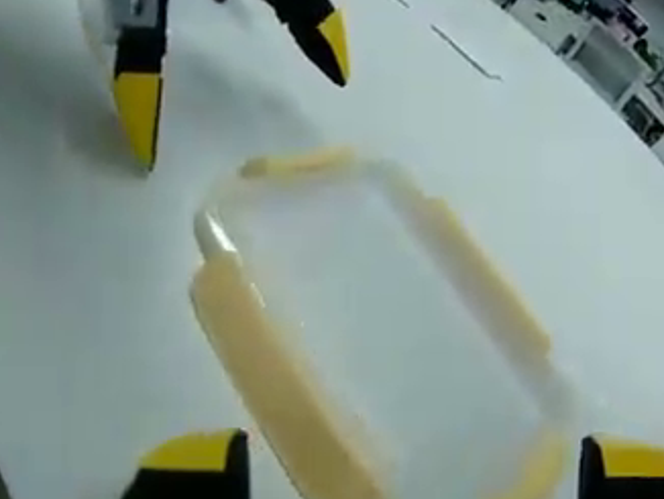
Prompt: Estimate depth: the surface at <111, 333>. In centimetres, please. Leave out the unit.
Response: 14.9

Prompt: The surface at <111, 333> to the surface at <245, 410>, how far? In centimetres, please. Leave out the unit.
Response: 6.0

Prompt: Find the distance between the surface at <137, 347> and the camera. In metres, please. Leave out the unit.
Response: 0.151

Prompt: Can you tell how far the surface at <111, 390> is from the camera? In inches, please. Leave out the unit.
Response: 5.4

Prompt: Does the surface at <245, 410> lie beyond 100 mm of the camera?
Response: Yes

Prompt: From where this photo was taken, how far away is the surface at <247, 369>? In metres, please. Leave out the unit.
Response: 0.158

